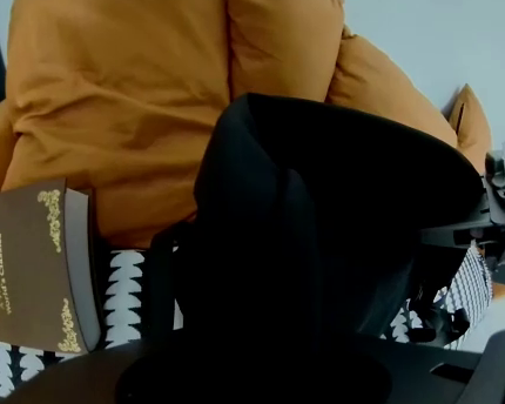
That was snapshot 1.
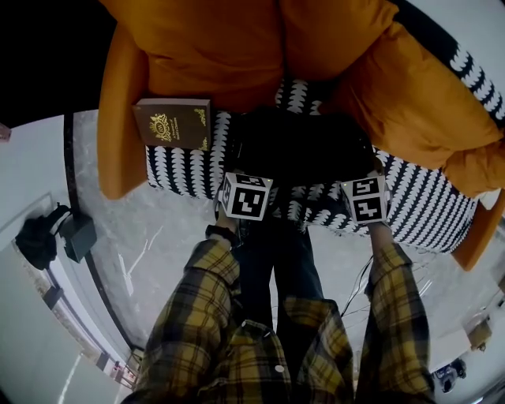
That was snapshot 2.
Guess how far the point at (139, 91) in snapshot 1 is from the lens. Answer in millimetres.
approx. 172 millimetres
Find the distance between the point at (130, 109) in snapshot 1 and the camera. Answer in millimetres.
approx. 169 millimetres
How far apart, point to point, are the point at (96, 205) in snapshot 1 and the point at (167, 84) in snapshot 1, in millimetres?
approx. 157 millimetres
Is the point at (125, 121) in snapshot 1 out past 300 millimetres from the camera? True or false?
false
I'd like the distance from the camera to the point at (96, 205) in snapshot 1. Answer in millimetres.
approx. 153 millimetres
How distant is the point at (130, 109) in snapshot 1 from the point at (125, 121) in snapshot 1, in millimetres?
approx. 15 millimetres
